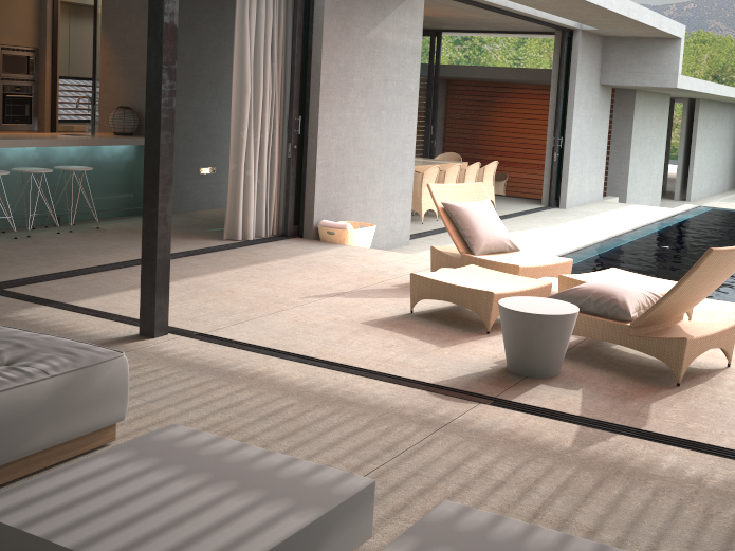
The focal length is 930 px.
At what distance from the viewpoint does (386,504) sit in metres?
3.61

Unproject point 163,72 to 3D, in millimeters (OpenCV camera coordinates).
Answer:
(-1191, -1187, 5458)

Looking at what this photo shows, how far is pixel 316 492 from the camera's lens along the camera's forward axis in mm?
3098

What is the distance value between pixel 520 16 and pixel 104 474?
12.7 meters

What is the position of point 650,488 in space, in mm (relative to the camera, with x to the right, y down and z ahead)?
(1170, 875, 3870)

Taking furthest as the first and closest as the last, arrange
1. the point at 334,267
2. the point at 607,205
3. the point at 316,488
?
the point at 607,205
the point at 334,267
the point at 316,488

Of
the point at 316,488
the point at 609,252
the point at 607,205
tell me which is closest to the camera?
the point at 316,488

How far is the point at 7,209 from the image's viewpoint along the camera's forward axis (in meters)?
9.43

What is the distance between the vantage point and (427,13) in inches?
601

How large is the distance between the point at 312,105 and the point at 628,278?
408 cm

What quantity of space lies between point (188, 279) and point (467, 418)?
142 inches

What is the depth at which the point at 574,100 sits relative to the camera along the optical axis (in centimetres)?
1662

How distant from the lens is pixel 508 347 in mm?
5446

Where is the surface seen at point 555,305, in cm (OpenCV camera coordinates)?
(111, 17, 549)

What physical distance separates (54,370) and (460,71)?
54.0 feet

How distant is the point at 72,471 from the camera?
10.4 feet

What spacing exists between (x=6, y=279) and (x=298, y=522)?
5000mm

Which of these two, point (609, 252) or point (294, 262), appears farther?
point (609, 252)

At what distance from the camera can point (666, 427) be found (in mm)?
4657

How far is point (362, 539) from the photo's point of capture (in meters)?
3.19

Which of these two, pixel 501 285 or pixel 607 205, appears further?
pixel 607 205

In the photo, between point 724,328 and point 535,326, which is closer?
point 535,326

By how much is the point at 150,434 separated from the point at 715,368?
3.71 metres
